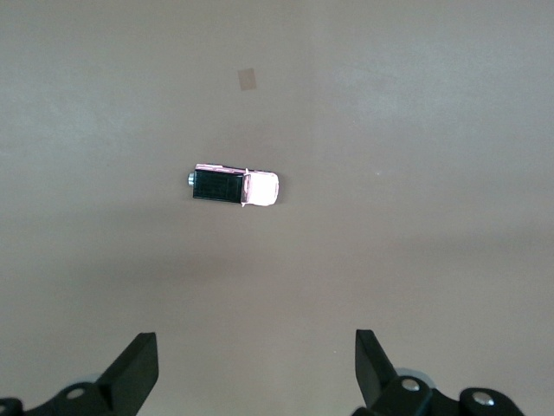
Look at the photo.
Find the depth of the spot at column 139, row 28. Answer: 480 mm
Find the depth of the spot at column 88, row 270. Answer: 550 mm
Find the depth of the spot at column 428, row 95. Answer: 501 mm
Find the depth of the spot at column 125, row 24. Answer: 479 mm
